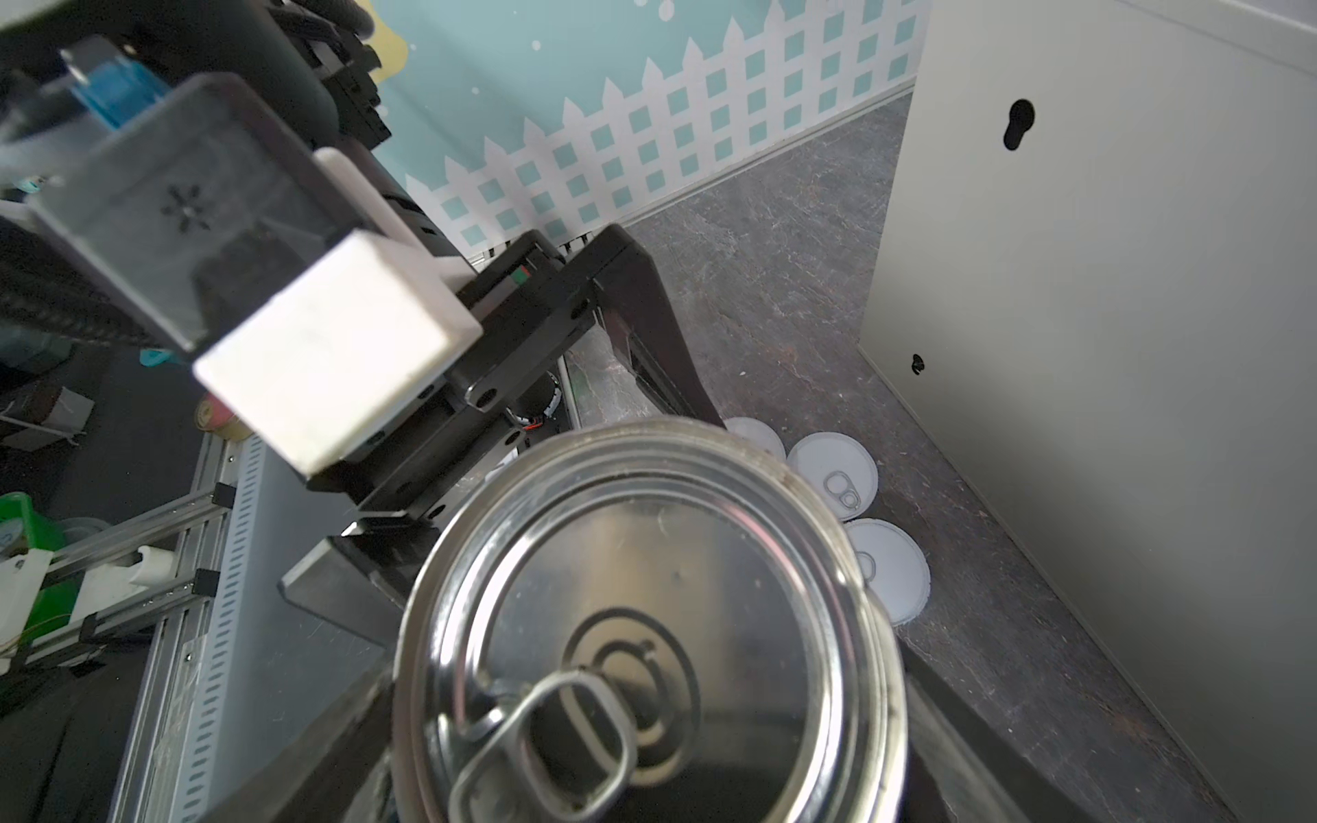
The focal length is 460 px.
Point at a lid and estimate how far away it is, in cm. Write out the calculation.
Location: (656, 561)
Endpoints: (404, 620), (883, 618)
Apparent size = √((883 - 404)² + (620 - 618)²) = 479 px
Real size ≈ 8.1 cm
Depth = focal length × real size / apparent size = 460 × 8.1 / 479 = 7.8 cm
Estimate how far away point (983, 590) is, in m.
0.383
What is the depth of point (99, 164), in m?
0.057
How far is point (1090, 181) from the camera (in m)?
0.211
